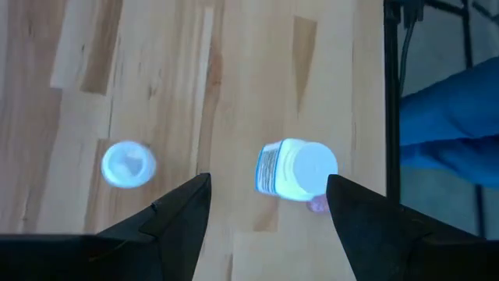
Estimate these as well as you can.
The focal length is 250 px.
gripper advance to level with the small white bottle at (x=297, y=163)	8.0 cm.
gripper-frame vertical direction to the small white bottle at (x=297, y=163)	Down.
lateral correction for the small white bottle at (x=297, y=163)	Right.
